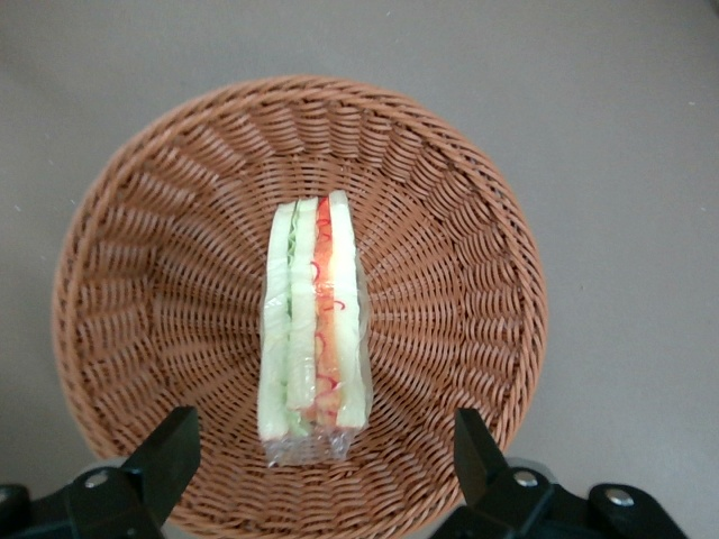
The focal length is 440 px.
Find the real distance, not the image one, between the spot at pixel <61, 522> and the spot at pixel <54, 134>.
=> About 28.1 cm apart.
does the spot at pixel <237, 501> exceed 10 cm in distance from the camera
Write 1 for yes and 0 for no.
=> 1
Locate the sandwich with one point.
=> <312, 331>
